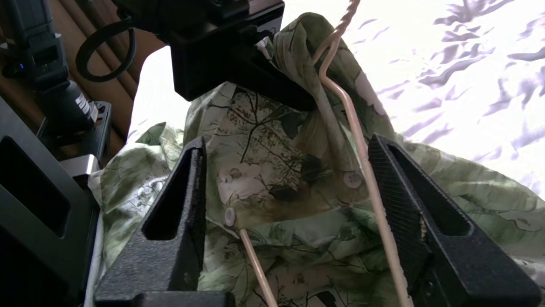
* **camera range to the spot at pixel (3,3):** 18 inches
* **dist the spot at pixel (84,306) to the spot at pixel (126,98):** 49 inches
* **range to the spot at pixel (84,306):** 15 inches
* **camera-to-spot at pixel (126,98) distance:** 57 inches
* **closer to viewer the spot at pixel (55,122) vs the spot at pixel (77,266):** The spot at pixel (77,266)
